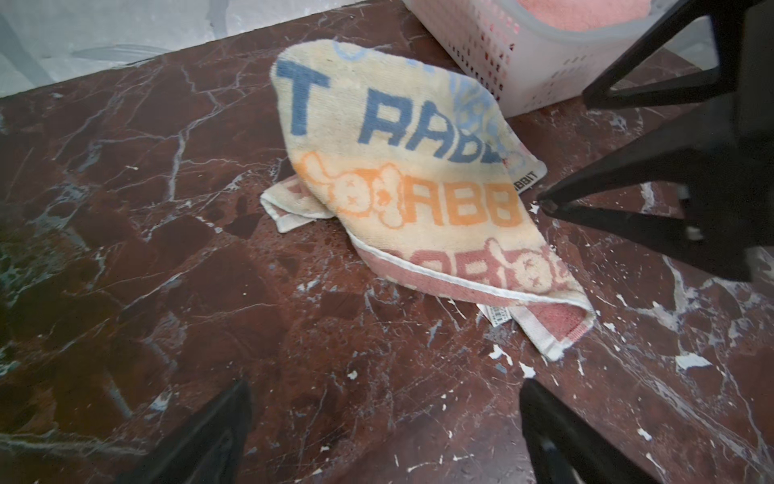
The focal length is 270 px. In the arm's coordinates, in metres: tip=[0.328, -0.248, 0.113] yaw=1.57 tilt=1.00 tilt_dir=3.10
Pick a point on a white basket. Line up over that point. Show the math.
White basket: at (533, 63)
Going straight down, the gripper lands at: (373, 405)
Error right in the image ~ 0.138 m
Error up in the image ~ 0.249 m
Image right, in the arm's axes = (cos(yaw), sin(yaw)) = (cos(1.57), sin(1.57)) = (0.001, 1.000)
Image up, in the arm's axes = (-sin(yaw), cos(yaw)) = (-1.000, 0.001)
Move = error right * image right + error up * image up = 0.138 * (0.001, 1.000) + 0.249 * (-1.000, 0.001) = (-0.249, 0.138) m
New position = tip + move = (0.328, -0.248) + (-0.249, 0.138) = (0.079, -0.110) m
Distance to move = sqrt((-0.249)**2 + 0.138**2) = 0.285 m
Lined up to begin with (within 0.02 m)? 0.285 >= 0.02, so no
